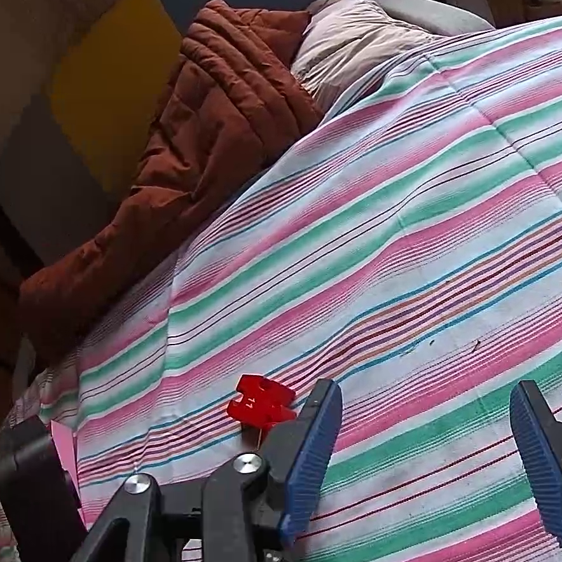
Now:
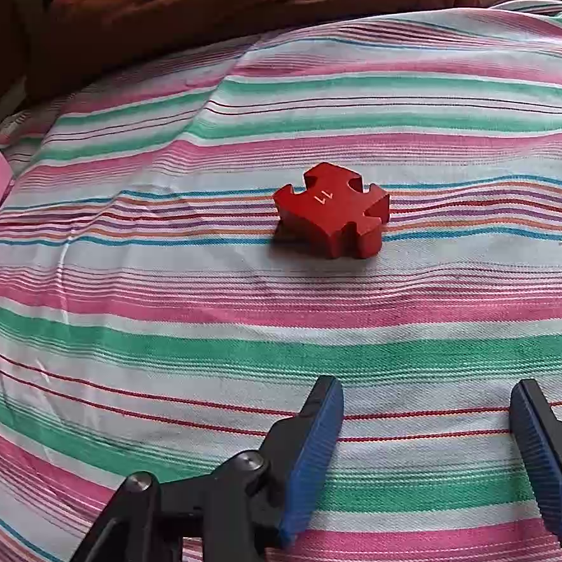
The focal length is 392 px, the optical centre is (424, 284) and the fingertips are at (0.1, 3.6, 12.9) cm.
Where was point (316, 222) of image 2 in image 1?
[251, 419]
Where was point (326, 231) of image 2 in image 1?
[258, 426]
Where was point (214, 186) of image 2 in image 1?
[197, 405]
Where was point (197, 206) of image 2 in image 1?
[194, 422]
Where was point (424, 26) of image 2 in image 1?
[276, 185]
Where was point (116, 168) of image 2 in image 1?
[138, 409]
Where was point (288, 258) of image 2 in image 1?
[252, 440]
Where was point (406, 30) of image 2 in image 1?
[264, 198]
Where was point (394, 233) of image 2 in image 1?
[298, 400]
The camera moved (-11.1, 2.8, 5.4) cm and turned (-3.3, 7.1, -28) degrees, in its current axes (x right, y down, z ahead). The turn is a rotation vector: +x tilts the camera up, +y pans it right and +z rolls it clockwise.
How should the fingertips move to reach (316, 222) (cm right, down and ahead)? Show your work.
Same point in image 1: (251, 419)
Lens distortion: too large to triangulate
Depth by eye ≈ 14.0 cm
Right of the camera ≈ -4.0 cm
Down from the camera ≈ -2.3 cm
From the fingertips = (right, down, depth) - fingertips = (-4.0, -2.3, 14.0) - (0.1, 3.6, 12.9) = (-4.1, -5.9, 1.1) cm
Between the fingers? no
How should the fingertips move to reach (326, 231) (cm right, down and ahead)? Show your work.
Same point in image 1: (258, 426)
Lens distortion: too large to triangulate
Depth by eye ≈ 13.8 cm
Right of the camera ≈ -3.6 cm
Down from the camera ≈ -1.9 cm
From the fingertips = (right, down, depth) - fingertips = (-3.6, -1.9, 13.8) - (0.1, 3.6, 12.9) = (-3.7, -5.5, 0.9) cm
Between the fingers? no
